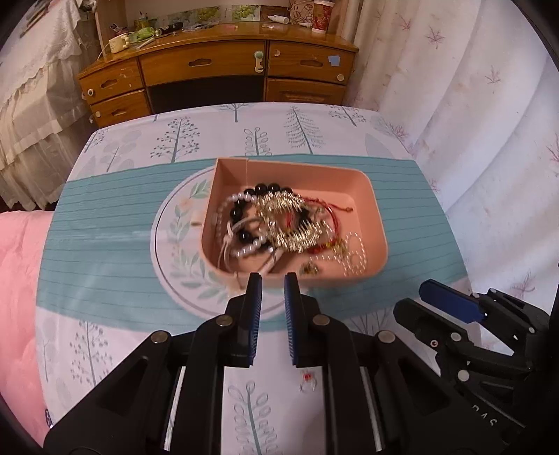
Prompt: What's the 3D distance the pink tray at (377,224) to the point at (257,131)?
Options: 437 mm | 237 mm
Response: 237 mm

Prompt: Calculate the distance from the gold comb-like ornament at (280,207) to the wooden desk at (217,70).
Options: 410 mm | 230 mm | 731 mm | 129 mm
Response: 731 mm

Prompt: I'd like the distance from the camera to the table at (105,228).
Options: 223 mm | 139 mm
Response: 223 mm

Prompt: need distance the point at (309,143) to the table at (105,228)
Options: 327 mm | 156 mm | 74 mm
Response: 327 mm

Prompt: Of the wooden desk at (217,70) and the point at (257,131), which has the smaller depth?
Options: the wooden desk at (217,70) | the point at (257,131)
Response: the point at (257,131)

